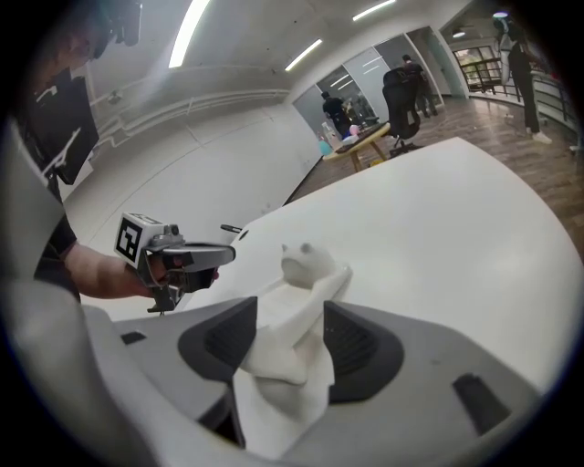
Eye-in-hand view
What's the camera depth reading for pixel column 192, row 208? (in m) Roughly is fine.
=> roughly 2.0 meters
Along the viewing direction, how far away is pixel column 319, row 154? (in m) Roughly is fine.
=> roughly 4.8 meters
Can you tell how far pixel column 356, row 157 is from the camera? (in m) Roughly is fine.
=> roughly 0.9 meters
Tell me the distance between the camera and pixel column 262, row 136. (in m) Roughly is fine.
=> roughly 3.1 meters
If you stretched a string from pixel column 192, row 208 straight to pixel column 205, row 219, how long would it be? (in m) Roughly is fine.
=> roughly 0.3 meters
